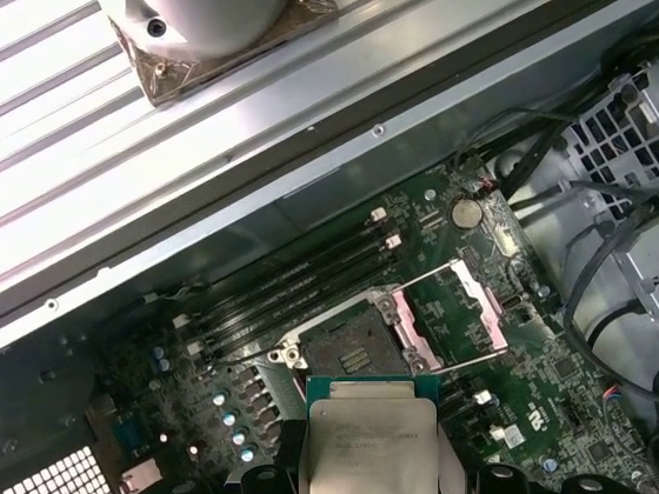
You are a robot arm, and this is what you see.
**Question:** Give the depth of the cpu cover at x=454, y=312 relative to the camera.
**Answer:** 31 centimetres

**Question:** What's the depth to pixel x=507, y=35?
**Answer:** 18 centimetres

**Question:** How far from the camera would you say pixel x=363, y=238 is?
**Answer:** 32 centimetres

**Question:** Say the depth of pixel x=51, y=13.
**Answer:** 38 centimetres

**Question:** What is the true 3D distance from pixel x=631, y=127 to the cpu cover at x=454, y=312?
**Answer:** 15 centimetres

